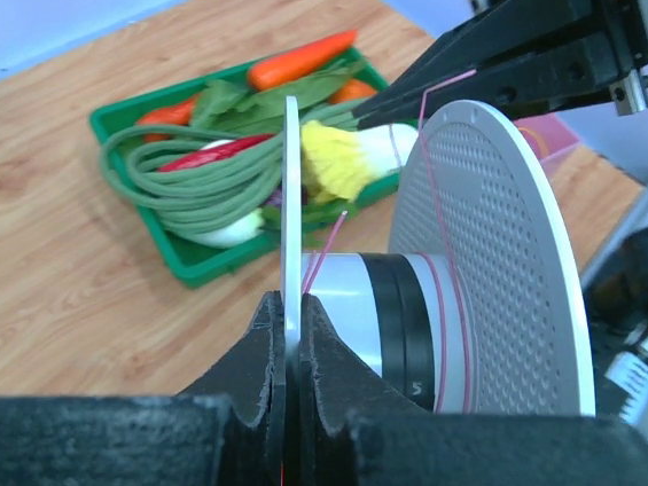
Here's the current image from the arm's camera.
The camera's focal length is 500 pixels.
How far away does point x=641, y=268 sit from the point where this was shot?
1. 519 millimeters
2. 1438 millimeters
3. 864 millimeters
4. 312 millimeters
1
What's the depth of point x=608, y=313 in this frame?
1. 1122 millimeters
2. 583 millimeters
2
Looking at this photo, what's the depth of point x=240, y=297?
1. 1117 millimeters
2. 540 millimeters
2
